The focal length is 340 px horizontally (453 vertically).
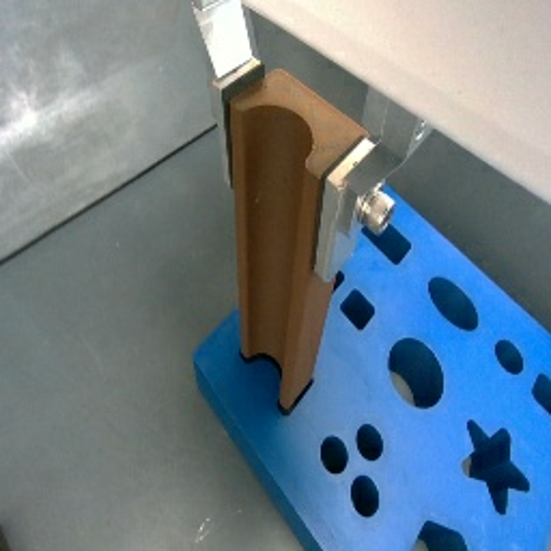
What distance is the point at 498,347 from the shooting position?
0.28 metres

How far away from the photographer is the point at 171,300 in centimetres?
32.1

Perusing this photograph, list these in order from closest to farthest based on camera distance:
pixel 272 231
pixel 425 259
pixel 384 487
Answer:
pixel 272 231
pixel 384 487
pixel 425 259

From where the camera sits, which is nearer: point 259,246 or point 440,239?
point 259,246

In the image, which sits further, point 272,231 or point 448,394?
point 448,394

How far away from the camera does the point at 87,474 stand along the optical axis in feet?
0.82

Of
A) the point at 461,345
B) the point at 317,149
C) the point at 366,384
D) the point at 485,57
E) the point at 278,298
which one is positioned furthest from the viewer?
the point at 461,345

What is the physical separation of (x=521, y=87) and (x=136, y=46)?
0.40 meters

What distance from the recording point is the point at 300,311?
15.0cm

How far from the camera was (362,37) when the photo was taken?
0.08m

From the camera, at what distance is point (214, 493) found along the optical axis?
9.98 inches

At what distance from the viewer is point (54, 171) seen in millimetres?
336

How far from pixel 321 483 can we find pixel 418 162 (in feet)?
0.89

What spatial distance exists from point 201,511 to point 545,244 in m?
0.34

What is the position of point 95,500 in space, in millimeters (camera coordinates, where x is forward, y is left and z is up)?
(245, 128, -125)

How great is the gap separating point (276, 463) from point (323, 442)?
0.126ft

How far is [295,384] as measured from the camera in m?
0.20

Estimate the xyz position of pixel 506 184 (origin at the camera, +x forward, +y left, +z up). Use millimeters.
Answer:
(310, -221, 64)

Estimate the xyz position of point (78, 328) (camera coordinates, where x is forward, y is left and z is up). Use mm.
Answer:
(300, 172, -36)

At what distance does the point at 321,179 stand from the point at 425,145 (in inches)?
11.59

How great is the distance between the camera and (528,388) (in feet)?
0.85

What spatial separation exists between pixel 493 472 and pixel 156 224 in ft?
1.13

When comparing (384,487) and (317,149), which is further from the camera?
(384,487)
